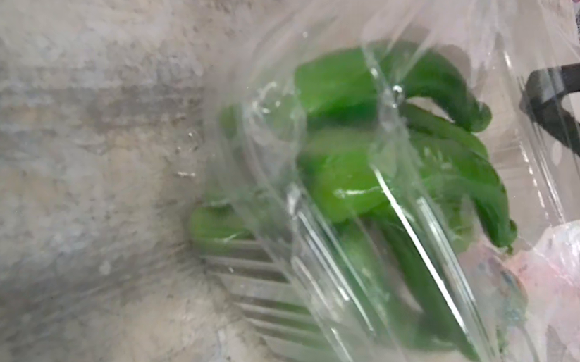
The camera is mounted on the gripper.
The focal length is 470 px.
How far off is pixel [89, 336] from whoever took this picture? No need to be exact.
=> Around 110 mm
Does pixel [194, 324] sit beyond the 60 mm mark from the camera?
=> Yes
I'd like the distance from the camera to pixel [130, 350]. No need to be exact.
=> Around 117 mm
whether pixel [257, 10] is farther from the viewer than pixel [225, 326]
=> Yes
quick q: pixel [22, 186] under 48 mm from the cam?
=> No
